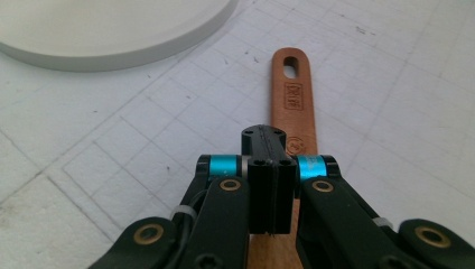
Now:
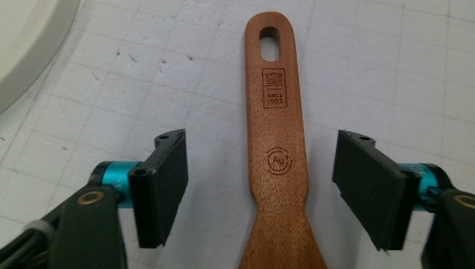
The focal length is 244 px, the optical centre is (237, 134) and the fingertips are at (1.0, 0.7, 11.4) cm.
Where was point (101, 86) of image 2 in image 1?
[228, 68]
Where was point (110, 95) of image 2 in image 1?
[232, 76]
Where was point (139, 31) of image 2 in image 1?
[265, 45]
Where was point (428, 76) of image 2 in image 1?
out of view
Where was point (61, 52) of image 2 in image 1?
[207, 39]
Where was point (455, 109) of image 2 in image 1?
out of view
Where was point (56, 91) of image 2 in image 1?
[196, 61]
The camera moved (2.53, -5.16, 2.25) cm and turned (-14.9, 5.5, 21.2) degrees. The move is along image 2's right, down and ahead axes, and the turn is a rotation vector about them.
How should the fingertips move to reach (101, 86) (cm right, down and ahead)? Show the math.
In image 1: (228, 68)
Lens distortion: small
Corrected for the turn = (228, 68) rotated by (14.9, -5.5, -21.2) degrees = (164, 7)
Disparity in y = 7 - 86 = -79 px
Pixels from centre = 7 - 134 = -127 px
Depth = (focal length · move down - pixels from centre · move ahead) / disparity = (244 · (-5.16) - (-127) · 2.25) / (-79) = (-1259.04 - (-285.75)) / (-79) = -973.29 / (-79) = 12.3 cm
Right of the camera = (x - centre x) · depth / focal length = (101 - 237) · 12.3 / 244 = -6.9 cm
Down from the camera = (y - centre y) · depth / focal length = (86 - 134) · 12.3 / 244 = -2.4 cm
From the fingertips = (right, down, depth) - fingertips = (-6.9, -2.4, 12.3) - (1.0, 0.7, 11.4) = (-7.9, -3.1, 0.9) cm
Would the fingertips close on that exact spot? no
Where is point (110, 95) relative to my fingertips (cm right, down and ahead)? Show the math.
In image 1: (232, 76)
Lens distortion: small
Corrected for the turn = (232, 76) rotated by (14.9, -5.5, -21.2) degrees = (172, 14)
Disparity in y = 14 - 95 = -81 px
Pixels from centre = 14 - 134 = -120 px
Depth = (focal length · move down - pixels from centre · move ahead) / disparity = (244 · (-5.16) - (-120) · 2.25) / (-81) = (-1259.04 - (-270)) / (-81) = -989.04 / (-81) = 12.2 cm
Right of the camera = (x - centre x) · depth / focal length = (110 - 237) · 12.2 / 244 = -6.3 cm
Down from the camera = (y - centre y) · depth / focal length = (95 - 134) · 12.2 / 244 = -1.9 cm
From the fingertips = (right, down, depth) - fingertips = (-6.3, -1.9, 12.2) - (1.0, 0.7, 11.4) = (-7.3, -2.6, 0.8) cm
Would the fingertips close on that exact spot? no
